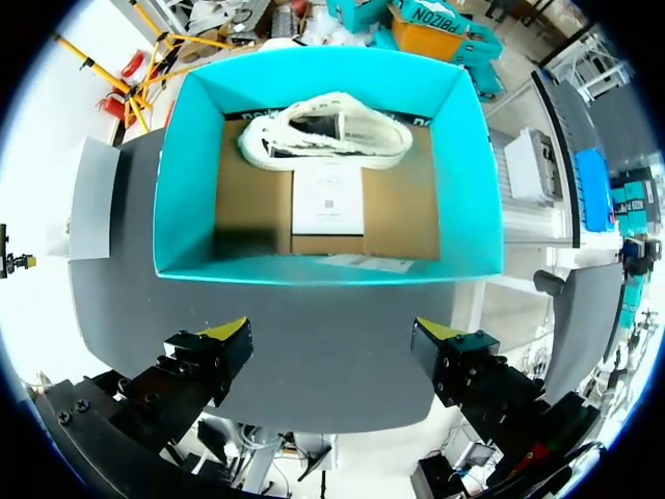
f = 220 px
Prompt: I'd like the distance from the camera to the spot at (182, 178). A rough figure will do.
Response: Approx. 9 inches

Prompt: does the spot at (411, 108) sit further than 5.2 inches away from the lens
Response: Yes

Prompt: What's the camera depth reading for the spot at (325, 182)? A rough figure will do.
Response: Approx. 14 inches

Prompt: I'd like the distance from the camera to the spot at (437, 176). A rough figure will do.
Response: Approx. 13 inches

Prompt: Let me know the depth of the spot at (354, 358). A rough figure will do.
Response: Approx. 14 inches

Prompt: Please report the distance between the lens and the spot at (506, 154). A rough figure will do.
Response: Approx. 38 inches

